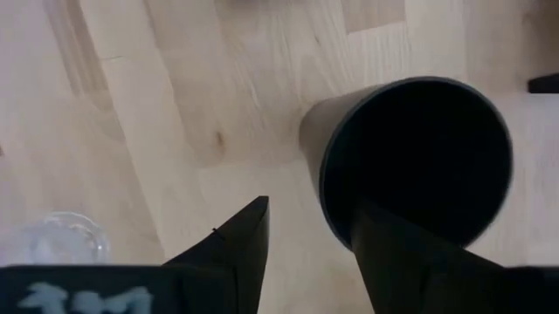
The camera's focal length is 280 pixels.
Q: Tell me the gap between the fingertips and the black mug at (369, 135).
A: The gap is 0.131 m.
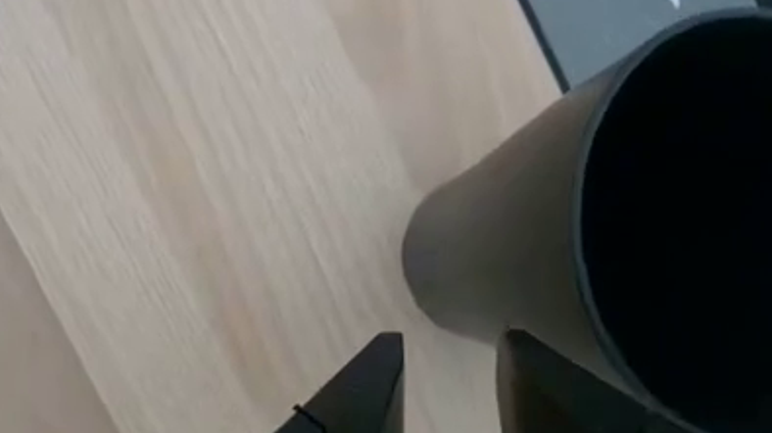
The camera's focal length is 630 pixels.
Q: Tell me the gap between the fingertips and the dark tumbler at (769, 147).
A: The gap is 0.082 m.
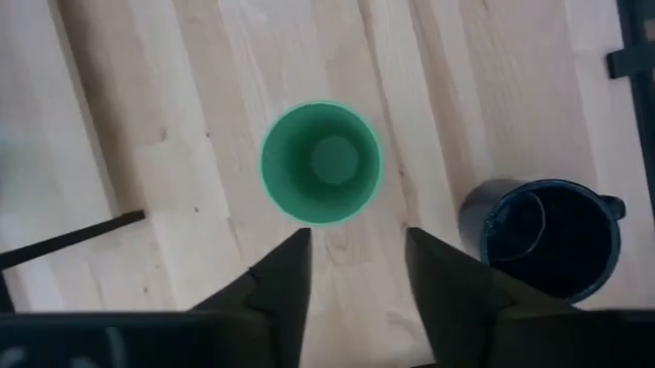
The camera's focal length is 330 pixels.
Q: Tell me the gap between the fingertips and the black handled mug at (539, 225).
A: The gap is 0.302 m.
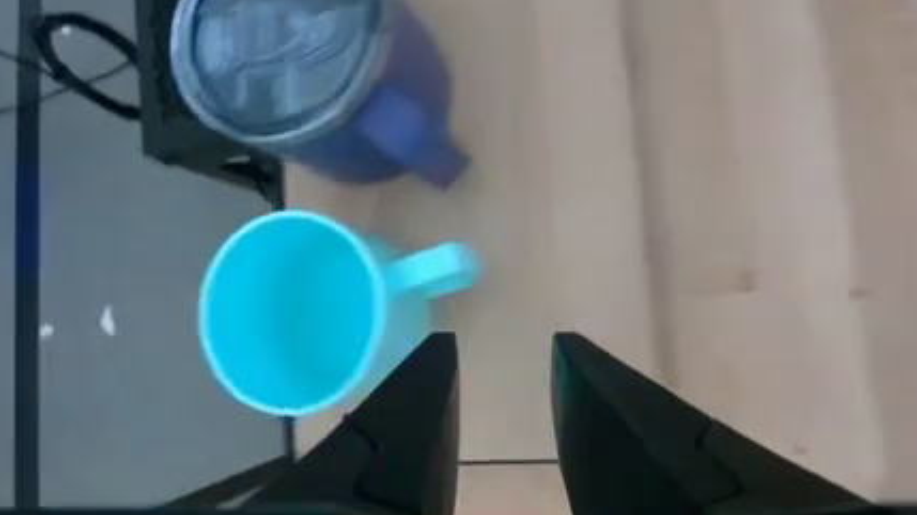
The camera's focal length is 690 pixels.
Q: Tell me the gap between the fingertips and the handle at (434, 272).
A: The gap is 0.175 m.
